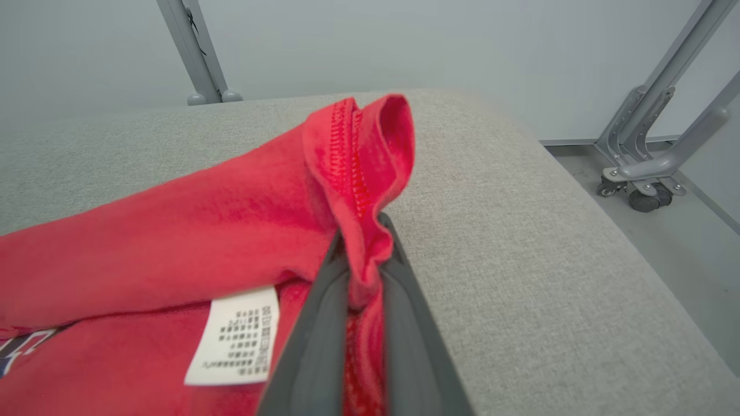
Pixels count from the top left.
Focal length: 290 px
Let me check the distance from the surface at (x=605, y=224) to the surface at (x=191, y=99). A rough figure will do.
27 inches
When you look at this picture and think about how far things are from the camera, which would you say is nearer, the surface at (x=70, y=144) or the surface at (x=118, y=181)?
the surface at (x=118, y=181)
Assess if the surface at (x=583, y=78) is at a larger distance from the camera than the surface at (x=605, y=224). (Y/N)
Y
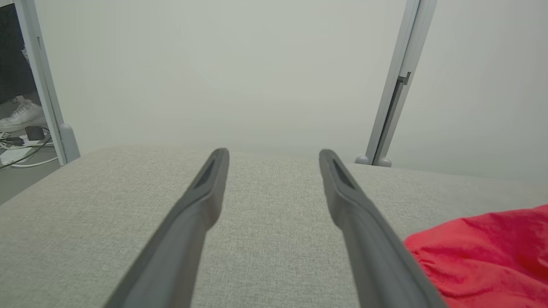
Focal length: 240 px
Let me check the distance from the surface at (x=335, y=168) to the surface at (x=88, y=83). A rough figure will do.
34 inches
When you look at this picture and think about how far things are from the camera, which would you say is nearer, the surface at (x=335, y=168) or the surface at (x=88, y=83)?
the surface at (x=335, y=168)
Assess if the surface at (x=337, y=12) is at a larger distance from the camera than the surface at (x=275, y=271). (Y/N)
Y
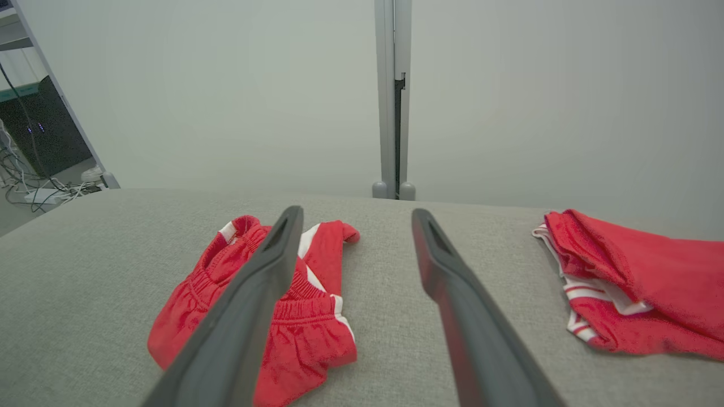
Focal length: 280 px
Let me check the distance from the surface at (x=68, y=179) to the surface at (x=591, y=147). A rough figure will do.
91 inches
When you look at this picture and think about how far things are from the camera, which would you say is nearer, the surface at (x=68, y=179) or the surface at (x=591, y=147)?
the surface at (x=591, y=147)
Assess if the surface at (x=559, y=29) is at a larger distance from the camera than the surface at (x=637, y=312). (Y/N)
Y
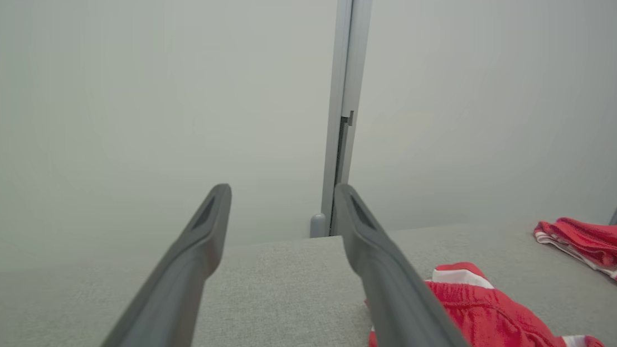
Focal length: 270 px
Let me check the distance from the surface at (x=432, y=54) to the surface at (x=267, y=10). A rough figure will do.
15 inches
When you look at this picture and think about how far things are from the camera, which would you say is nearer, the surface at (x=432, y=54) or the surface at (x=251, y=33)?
the surface at (x=251, y=33)
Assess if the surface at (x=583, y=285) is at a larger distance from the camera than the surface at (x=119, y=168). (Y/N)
N
